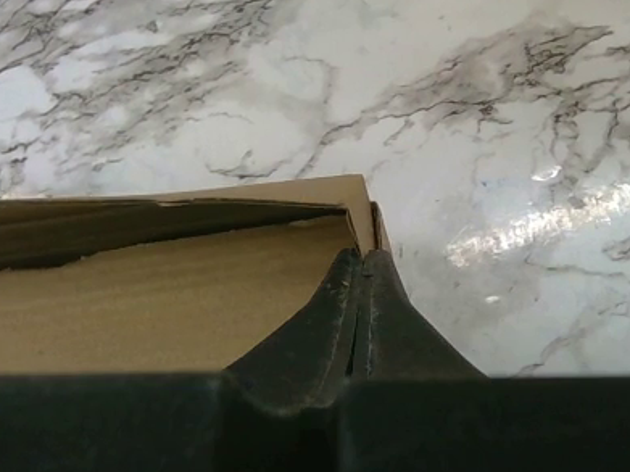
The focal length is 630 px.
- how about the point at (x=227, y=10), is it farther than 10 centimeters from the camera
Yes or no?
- yes
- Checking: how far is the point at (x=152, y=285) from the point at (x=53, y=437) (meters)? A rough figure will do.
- Best guess: 0.16 meters.
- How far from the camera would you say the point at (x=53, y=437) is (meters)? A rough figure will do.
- The point at (x=53, y=437) sits about 0.04 meters away.
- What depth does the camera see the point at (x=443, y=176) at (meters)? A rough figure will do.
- That's 0.26 meters.
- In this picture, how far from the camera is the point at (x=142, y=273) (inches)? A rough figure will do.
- The point at (x=142, y=273) sits about 8 inches away.
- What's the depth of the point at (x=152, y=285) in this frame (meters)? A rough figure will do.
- I'd estimate 0.19 meters.
